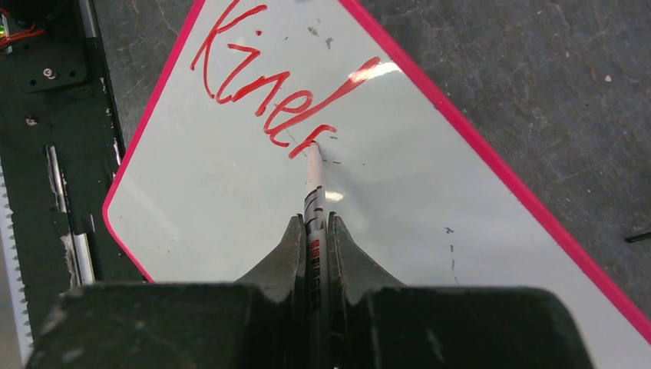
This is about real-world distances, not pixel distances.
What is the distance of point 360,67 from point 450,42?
0.918ft

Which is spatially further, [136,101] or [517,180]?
[136,101]

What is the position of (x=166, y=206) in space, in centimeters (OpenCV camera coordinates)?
(-12.5, 1.7, 26.4)

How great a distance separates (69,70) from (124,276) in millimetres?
224

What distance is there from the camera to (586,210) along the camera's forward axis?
368 millimetres

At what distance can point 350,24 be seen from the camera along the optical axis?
0.153 m

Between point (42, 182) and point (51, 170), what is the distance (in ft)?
0.050

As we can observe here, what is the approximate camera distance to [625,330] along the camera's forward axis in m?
0.146

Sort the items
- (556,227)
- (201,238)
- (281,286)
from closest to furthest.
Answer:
(281,286) → (556,227) → (201,238)

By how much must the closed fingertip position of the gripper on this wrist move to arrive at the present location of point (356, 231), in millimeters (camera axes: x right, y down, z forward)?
(21, 10, 44)

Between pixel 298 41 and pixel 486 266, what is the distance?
5.79 inches

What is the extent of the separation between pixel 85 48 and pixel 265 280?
408 mm

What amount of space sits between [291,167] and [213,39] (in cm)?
8.5

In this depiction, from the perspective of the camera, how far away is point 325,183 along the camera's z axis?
0.626 feet

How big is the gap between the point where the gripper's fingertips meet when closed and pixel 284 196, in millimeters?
64

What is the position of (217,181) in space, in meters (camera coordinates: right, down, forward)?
(-0.074, -0.003, 0.230)

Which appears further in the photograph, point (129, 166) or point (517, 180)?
point (129, 166)

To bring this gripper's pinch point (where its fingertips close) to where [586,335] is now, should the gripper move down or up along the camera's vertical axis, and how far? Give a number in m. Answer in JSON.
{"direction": "down", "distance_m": 0.053}

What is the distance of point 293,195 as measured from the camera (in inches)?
8.06

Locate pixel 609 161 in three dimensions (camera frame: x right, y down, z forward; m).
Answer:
(0.326, -0.027, 0.375)

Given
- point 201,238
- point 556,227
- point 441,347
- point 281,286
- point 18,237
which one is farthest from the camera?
point 18,237

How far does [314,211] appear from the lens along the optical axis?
0.143 m

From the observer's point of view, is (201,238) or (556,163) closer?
(201,238)

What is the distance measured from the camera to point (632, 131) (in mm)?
380

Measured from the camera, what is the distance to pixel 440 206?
16.5 centimetres

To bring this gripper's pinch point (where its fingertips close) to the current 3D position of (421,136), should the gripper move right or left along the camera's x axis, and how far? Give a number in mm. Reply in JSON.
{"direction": "right", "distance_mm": 48}

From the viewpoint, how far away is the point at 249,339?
3.2cm
